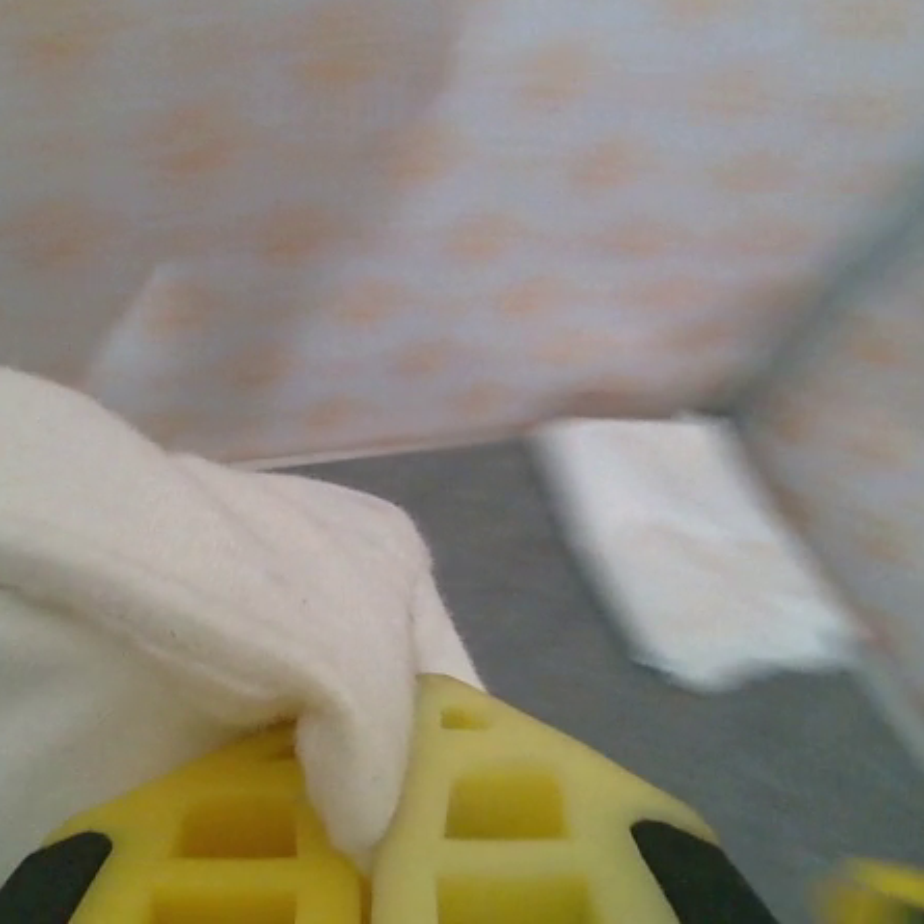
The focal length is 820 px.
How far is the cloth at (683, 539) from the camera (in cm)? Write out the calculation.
Physical size ≈ 25.6 cm
Opposite edges: (611, 420), (765, 672)
Apparent size = √((765 - 611)² + (672 - 420)²) = 295 px
Distance from the camera = focal length · physical size / apparent size = 820 · 25.6 / 295 = 71.2 cm
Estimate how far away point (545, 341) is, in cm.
71.0
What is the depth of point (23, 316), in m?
0.497
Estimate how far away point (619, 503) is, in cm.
72.3
